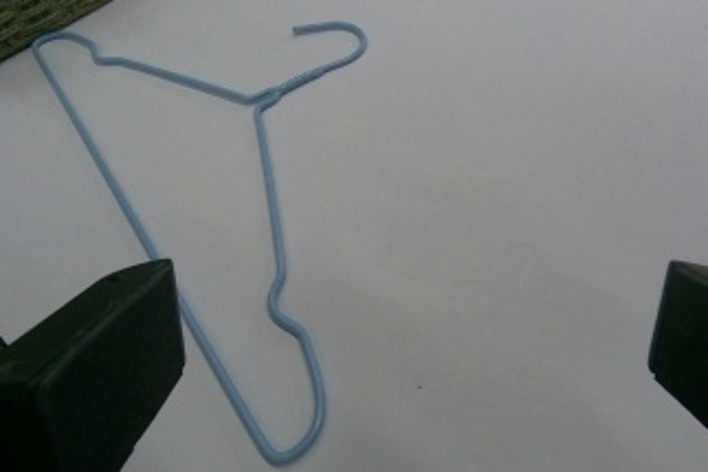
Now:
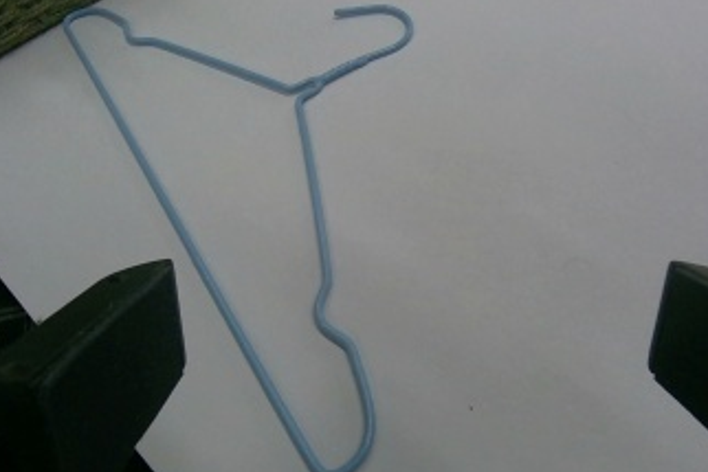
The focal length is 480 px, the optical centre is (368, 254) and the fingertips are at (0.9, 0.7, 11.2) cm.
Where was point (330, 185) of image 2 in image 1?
[286, 186]
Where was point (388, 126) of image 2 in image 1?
[342, 130]
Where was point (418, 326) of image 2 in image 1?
[370, 312]
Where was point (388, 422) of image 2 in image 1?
[339, 405]
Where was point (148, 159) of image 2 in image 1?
[111, 169]
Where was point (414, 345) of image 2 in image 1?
[366, 331]
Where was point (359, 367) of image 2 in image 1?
[311, 354]
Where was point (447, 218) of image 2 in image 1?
[401, 214]
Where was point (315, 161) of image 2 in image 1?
[271, 165]
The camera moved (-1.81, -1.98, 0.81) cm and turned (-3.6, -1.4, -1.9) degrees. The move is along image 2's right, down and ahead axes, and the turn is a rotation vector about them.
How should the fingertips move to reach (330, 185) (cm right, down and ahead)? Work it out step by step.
Same point in image 1: (286, 186)
Lens distortion: small
With the camera's turn undone = (286, 186) rotated by (3.6, 1.4, 1.9) degrees = (300, 153)
Parallax in y = 153 − 185 = -32 px
Pixels from centre = 153 − 254 = -101 px
Depth = (focal length × move down − pixels from centre × move ahead) / parallax = (480 × (-1.98) − (-101) × 0.81) / (-32) = (-950.4 − (-81.81)) / (-32) = -868.59 / (-32) = 27.1 cm
Right of the camera = (x − centre x) × depth / focal length = (330 − 368) × 27.1 / 480 = -2.1 cm
Down from the camera = (y − centre y) × depth / focal length = (185 − 254) × 27.1 / 480 = -3.9 cm
Offset = (right, down, depth) − fingertips = (-2.1, -3.9, 27.1) − (0.9, 0.7, 11.2) = (-3.0, -4.6, 15.9) cm
Between the fingers? no
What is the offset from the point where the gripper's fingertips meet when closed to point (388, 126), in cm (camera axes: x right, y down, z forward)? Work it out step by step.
Same point in image 1: (342, 130)
Lens distortion: small
With the camera's turn undone = (342, 130) rotated by (3.6, 1.4, 1.9) degrees = (358, 97)
Parallax in x = 358 − 388 = -30 px
Pixels from centre = 358 − 368 = -10 px
Depth = (focal length × move right − pixels from centre × move ahead) / parallax = (480 × (-1.81) − (-10) × 0.81) / (-30) = (-868.8 − (-8.1)) / (-30) = -860.7 / (-30) = 28.7 cm
Right of the camera = (x − centre x) × depth / focal length = (388 − 368) × 28.7 / 480 = 1.2 cm
Down from the camera = (y − centre y) × depth / focal length = (126 − 254) × 28.7 / 480 = -7.7 cm
Offset = (right, down, depth) − fingertips = (1.2, -7.7, 28.7) − (0.9, 0.7, 11.2) = (0.3, -8.4, 17.5) cm
Between the fingers? no
